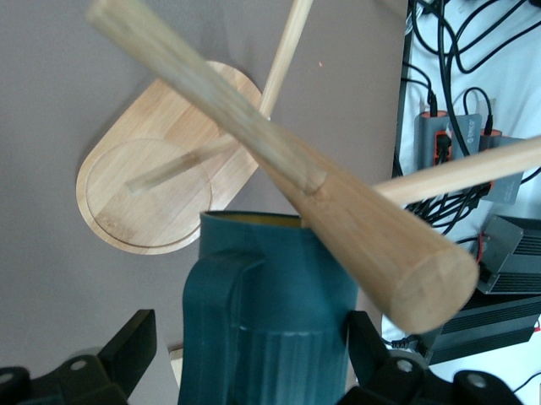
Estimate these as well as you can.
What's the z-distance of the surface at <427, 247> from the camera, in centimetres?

7.2 centimetres

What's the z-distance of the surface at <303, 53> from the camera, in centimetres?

32.5 centimetres

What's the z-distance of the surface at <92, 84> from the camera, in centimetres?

28.4 centimetres

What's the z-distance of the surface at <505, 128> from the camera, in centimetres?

45.6 centimetres

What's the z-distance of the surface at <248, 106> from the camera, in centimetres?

8.4 centimetres

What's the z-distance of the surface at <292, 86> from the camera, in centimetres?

33.7 centimetres

